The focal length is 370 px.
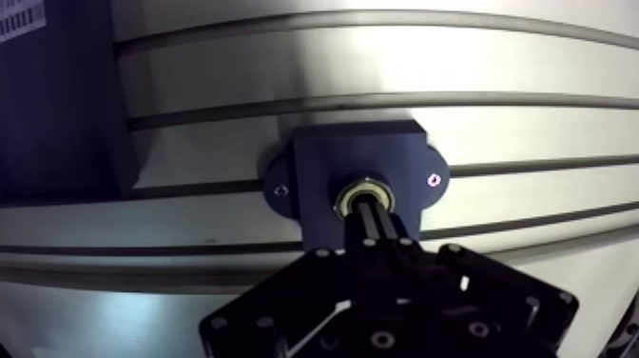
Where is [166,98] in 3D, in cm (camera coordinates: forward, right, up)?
(20.9, -8.5, 5.2)

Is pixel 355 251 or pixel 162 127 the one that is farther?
pixel 162 127

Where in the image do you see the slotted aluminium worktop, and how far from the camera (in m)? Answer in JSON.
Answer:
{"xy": [532, 129], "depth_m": 0.216}

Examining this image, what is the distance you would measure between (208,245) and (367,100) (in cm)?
15.0

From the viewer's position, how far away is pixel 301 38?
195 millimetres

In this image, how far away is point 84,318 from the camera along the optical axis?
0.283m

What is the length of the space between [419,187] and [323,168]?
0.058 m

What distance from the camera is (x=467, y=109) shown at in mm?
212

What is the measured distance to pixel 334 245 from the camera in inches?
8.76

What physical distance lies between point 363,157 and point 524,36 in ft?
0.440

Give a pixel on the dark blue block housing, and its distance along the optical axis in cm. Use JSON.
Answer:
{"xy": [323, 157], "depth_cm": 20.0}

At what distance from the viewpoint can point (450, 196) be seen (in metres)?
0.239

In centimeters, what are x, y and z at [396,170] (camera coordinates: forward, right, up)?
(20.4, 5.1, 0.7)

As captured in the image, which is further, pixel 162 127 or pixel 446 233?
pixel 446 233

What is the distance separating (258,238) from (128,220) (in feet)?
0.324

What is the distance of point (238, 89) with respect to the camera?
0.207 meters

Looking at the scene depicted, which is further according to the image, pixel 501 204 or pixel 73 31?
pixel 501 204

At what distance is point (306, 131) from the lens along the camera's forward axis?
206 millimetres

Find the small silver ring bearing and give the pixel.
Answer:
(354, 188)

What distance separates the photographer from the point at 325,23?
0.195m
